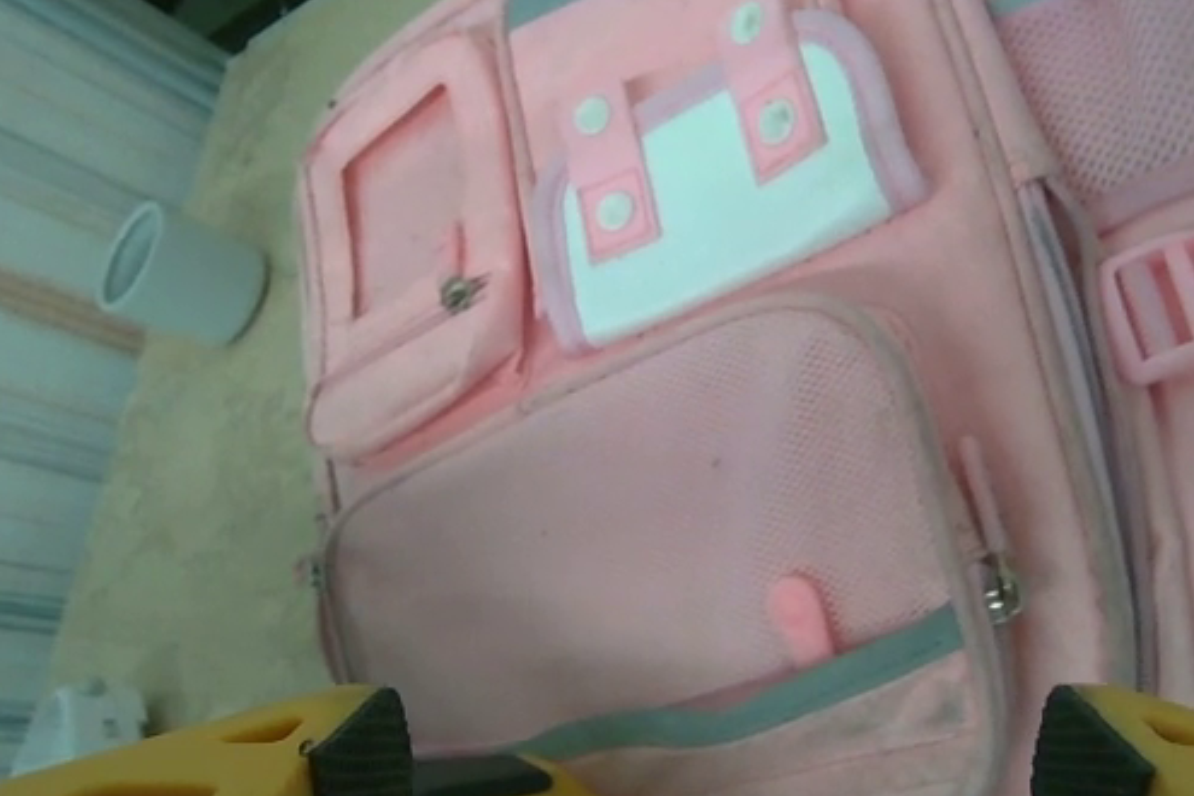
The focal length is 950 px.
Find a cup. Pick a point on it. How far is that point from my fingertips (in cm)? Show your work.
Where the fingertips would meet: at (735, 748), depth ≈ 9.4 cm
Cup: at (179, 273), depth ≈ 57.5 cm
Forward = object depth − fingertip depth = 57.5 − 9.4 = 48.1 cm
Right of the fingertips ≈ -33.7 cm
Down from the fingertips ≈ -10.7 cm
Straight-line distance = √(forward² + right² + down²) = √(48.1² + (-33.7)² + (-10.7)²) = 59.7 cm
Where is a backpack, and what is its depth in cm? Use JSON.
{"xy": [671, 514], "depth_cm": 24.5}
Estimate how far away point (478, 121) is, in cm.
36.4
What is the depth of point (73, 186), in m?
0.699
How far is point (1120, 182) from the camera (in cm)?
22.6
